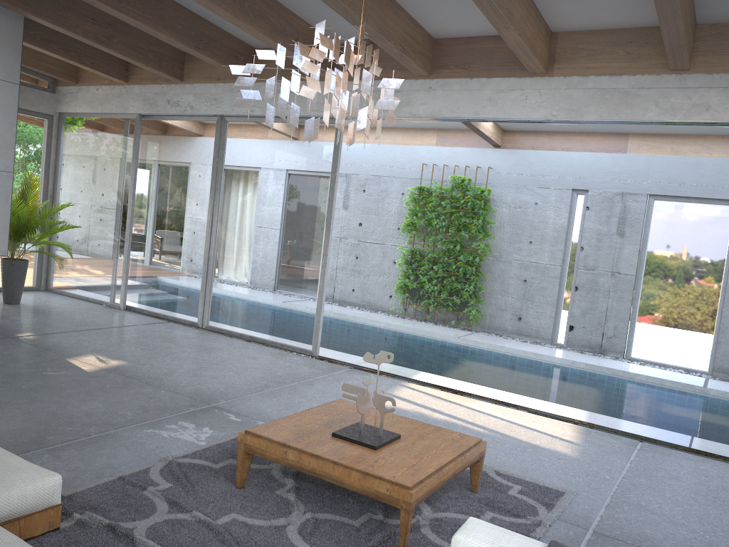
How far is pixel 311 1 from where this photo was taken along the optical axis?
5914 millimetres

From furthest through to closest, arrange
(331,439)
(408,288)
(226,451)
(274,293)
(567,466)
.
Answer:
(408,288) → (274,293) → (567,466) → (226,451) → (331,439)

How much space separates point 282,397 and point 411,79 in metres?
3.43

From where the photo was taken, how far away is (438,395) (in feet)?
20.3

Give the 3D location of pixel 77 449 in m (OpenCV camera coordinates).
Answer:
(-1.78, 1.09, 3.91)

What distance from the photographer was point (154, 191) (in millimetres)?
8676

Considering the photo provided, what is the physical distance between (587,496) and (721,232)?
6.30 meters

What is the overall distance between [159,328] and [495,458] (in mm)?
4861

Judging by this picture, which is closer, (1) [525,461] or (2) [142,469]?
(2) [142,469]

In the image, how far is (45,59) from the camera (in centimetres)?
879

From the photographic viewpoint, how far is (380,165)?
38.0 ft

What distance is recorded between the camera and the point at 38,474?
2.88 metres

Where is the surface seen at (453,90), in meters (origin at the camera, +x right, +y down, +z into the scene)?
(0.89, -1.82, 6.26)

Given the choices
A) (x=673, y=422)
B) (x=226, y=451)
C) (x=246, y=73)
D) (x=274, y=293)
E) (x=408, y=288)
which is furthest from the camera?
(x=408, y=288)

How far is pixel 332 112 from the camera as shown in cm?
265

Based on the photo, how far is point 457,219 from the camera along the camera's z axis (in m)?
10.6

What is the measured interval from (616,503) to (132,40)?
693cm

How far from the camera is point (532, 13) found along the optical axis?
17.1 feet

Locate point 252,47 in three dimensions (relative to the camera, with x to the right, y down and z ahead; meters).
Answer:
(-1.33, -2.68, 7.47)

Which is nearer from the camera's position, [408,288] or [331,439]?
[331,439]

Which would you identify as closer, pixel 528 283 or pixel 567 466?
pixel 567 466

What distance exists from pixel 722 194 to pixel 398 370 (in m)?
5.38

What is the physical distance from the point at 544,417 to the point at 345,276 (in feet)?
21.6
